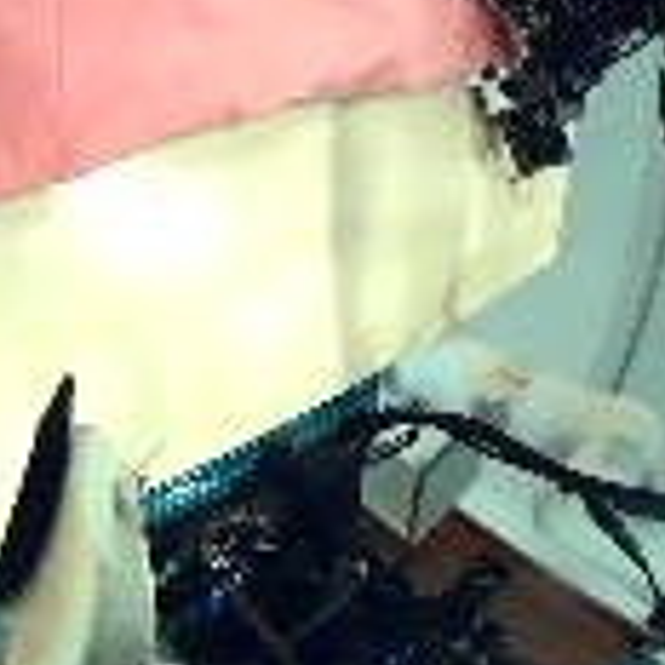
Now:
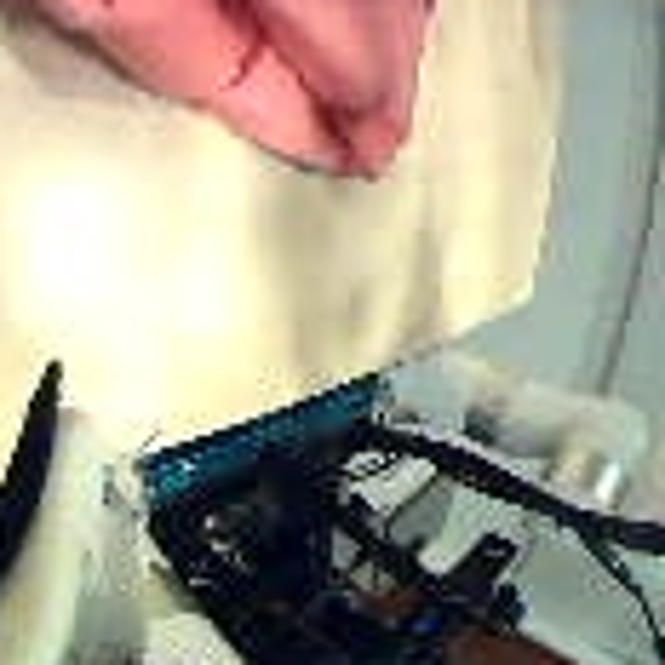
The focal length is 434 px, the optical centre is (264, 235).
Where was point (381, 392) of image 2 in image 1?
[391, 385]
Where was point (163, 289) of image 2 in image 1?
[107, 365]
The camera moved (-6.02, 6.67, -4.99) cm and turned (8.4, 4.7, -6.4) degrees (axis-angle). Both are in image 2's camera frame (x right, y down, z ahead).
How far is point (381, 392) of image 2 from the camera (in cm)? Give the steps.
Same point in image 1: (391, 385)
Lens distortion: too large to triangulate
Estimated depth ≈ 54.7 cm
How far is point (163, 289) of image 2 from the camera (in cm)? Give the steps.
Same point in image 1: (107, 365)
Lens distortion: too large to triangulate
Estimated depth ≈ 27.7 cm
